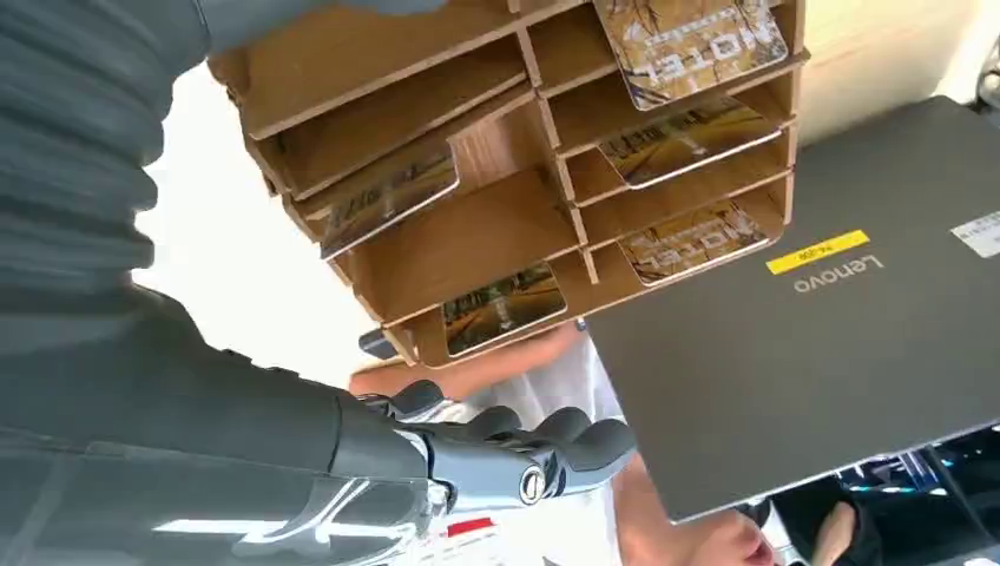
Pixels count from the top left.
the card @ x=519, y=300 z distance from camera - 22 cm
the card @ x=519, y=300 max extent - 5 cm
